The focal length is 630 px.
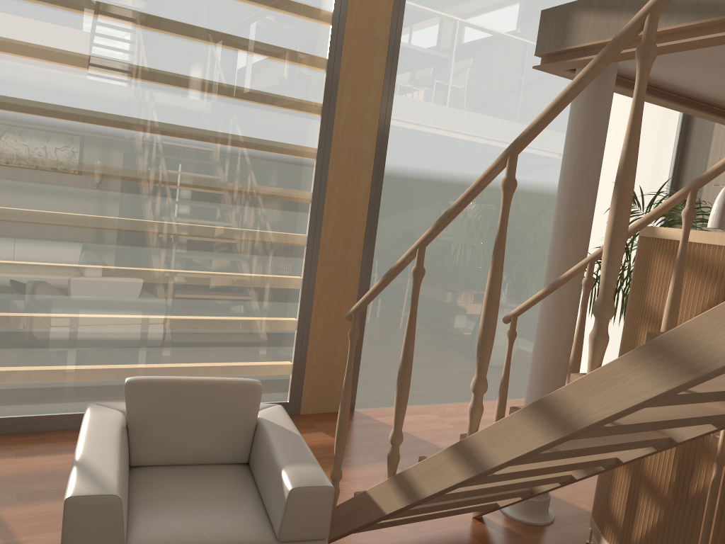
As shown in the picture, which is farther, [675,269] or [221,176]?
[221,176]

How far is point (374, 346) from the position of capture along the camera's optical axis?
15.9ft

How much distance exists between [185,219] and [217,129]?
1.99ft

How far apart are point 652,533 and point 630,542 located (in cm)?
15

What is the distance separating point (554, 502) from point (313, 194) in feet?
8.18

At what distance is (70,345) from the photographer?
377 cm

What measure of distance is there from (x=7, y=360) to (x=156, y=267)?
980 millimetres

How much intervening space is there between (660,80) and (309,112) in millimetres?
2173

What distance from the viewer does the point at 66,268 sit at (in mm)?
3693

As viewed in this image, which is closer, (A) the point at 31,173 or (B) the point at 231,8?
(A) the point at 31,173

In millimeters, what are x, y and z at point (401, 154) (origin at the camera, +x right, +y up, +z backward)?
(295, 880, -4715)

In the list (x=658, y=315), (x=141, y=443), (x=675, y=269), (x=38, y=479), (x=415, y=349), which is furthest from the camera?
(x=415, y=349)

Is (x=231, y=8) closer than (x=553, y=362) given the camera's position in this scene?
No

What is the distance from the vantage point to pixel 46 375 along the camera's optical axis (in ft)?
12.2

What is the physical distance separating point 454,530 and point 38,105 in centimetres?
320

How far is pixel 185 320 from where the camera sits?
409 cm

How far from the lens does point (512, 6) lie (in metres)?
5.00

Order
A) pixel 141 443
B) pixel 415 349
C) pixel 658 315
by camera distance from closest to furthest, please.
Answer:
pixel 141 443 < pixel 658 315 < pixel 415 349

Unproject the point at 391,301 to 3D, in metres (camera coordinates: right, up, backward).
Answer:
(0.22, -0.23, -4.87)

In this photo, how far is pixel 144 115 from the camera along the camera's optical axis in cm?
377

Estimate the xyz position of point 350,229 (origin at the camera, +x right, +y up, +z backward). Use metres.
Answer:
(-0.09, 0.31, -4.58)

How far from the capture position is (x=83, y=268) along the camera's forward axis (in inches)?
147

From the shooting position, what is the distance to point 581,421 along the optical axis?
64.0 inches
